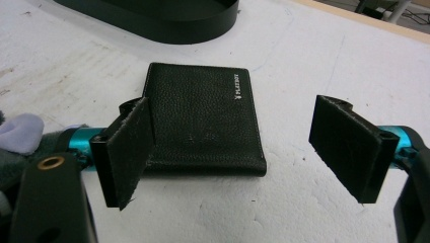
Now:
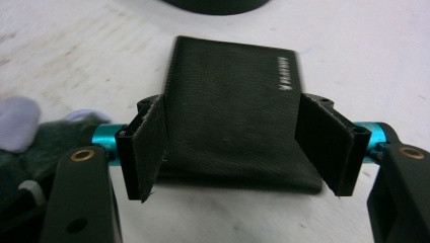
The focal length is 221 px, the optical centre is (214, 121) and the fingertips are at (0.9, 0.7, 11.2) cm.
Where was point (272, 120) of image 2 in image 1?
[227, 123]
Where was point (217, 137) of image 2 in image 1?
[183, 137]
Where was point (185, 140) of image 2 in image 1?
[159, 141]
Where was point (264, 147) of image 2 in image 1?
[221, 142]
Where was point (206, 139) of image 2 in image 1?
[175, 139]
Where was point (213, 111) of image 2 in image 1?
[180, 119]
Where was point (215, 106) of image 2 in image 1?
[181, 115]
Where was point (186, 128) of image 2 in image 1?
[158, 132]
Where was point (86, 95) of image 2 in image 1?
[77, 114]
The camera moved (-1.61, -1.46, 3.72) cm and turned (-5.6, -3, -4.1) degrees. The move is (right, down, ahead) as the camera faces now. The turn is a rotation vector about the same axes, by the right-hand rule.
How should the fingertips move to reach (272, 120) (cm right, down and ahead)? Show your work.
In image 1: (227, 123)
Lens distortion: small
With the camera's turn undone = (227, 123) rotated by (5.6, 3, 4.1) degrees = (239, 103)
Shift in x = 239 - 272 = -33 px
Pixels from centre = 239 - 214 = 25 px
Depth = (focal length * move right - pixels from centre * move ahead) / shift = (221 * (-1.61) - 25 * 3.72) / (-33) = (-355.81 - 93) / (-33) = -448.81 / (-33) = 13.6 cm
Right of the camera = (x - centre x) * depth / focal length = (272 - 214) * 13.6 / 221 = 3.6 cm
Down from the camera = (y - centre y) * depth / focal length = (120 - 121) * 13.6 / 221 = -0.1 cm
From the fingertips = (right, down, depth) - fingertips = (3.6, -0.1, 13.6) - (0.9, 0.7, 11.2) = (2.7, -0.8, 2.4) cm
Between the fingers? no
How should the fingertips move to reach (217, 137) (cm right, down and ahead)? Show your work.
In image 1: (183, 137)
Lens distortion: small
With the camera's turn undone = (183, 137) rotated by (5.6, 3, 4.1) degrees = (194, 114)
Shift in x = 194 - 217 = -23 px
Pixels from centre = 194 - 214 = -20 px
Depth = (focal length * move right - pixels from centre * move ahead) / shift = (221 * (-1.61) - (-20) * 3.72) / (-23) = (-355.81 - (-74.4)) / (-23) = -281.41 / (-23) = 12.2 cm
Right of the camera = (x - centre x) * depth / focal length = (217 - 214) * 12.2 / 221 = 0.2 cm
Down from the camera = (y - centre y) * depth / focal length = (137 - 121) * 12.2 / 221 = 0.9 cm
From the fingertips = (right, down, depth) - fingertips = (0.2, 0.9, 12.2) - (0.9, 0.7, 11.2) = (-0.7, 0.2, 1.0) cm
Between the fingers? maybe
